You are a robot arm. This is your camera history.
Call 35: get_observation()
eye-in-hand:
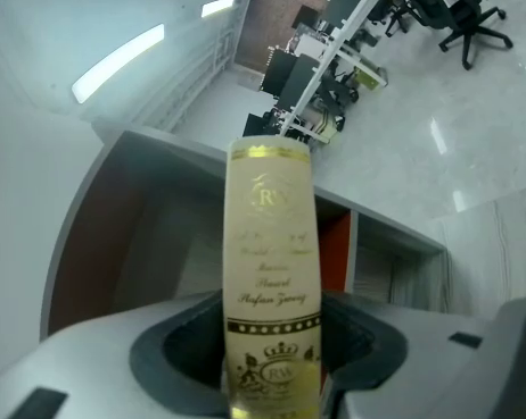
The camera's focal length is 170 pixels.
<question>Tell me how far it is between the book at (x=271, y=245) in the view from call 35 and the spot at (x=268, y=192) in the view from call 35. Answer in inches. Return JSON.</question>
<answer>{"answer_in": 1.2}</answer>
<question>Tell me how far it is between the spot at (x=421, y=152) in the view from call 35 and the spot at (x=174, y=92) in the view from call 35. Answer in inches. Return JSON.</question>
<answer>{"answer_in": 134.2}</answer>
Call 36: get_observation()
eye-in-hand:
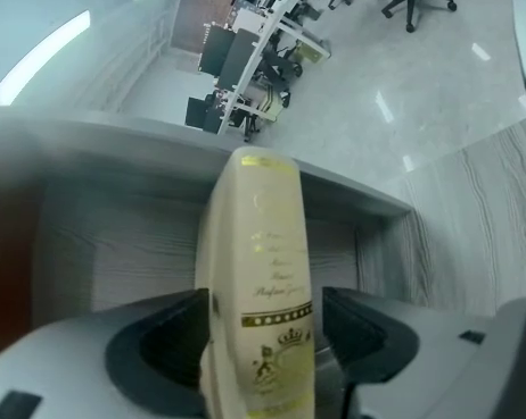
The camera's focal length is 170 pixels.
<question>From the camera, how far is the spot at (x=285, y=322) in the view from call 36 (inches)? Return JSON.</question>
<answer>{"answer_in": 2.6}</answer>
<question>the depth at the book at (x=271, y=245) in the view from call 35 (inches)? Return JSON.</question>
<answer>{"answer_in": 3.5}</answer>
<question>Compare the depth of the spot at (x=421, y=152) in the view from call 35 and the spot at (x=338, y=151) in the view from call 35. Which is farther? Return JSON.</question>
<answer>{"answer": "spot at (x=338, y=151) in the view from call 35"}</answer>
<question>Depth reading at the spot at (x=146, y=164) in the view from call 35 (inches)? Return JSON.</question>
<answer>{"answer_in": 7.5}</answer>
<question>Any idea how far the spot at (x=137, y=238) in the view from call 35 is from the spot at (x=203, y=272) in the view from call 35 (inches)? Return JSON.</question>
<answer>{"answer_in": 4.3}</answer>
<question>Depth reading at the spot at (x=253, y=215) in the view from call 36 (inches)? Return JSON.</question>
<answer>{"answer_in": 3.0}</answer>
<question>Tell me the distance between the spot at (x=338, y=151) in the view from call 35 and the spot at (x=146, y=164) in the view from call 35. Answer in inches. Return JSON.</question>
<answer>{"answer_in": 93.0}</answer>
